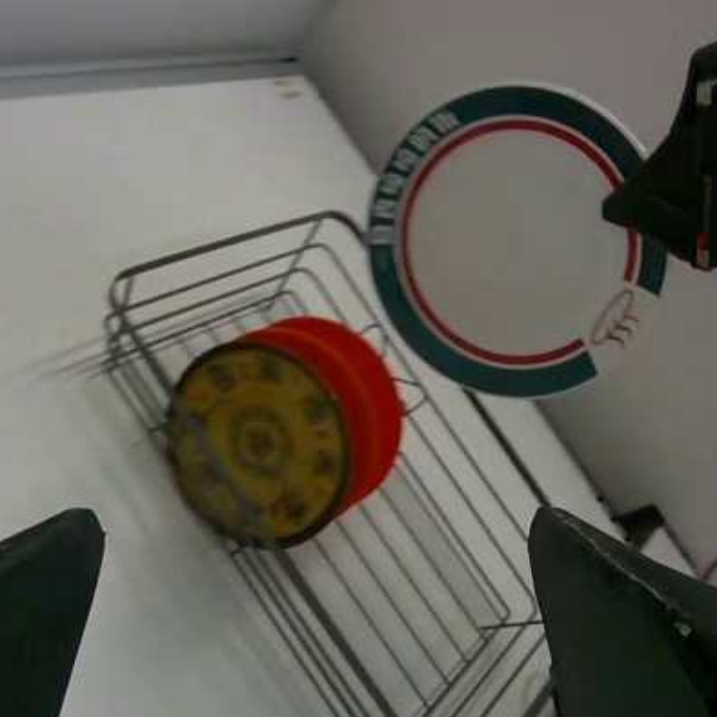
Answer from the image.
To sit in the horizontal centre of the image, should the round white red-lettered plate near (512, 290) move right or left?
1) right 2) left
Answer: 2
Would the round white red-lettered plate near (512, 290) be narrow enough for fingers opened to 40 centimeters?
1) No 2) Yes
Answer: 2
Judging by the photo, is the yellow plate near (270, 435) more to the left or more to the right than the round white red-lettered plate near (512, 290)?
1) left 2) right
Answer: 1
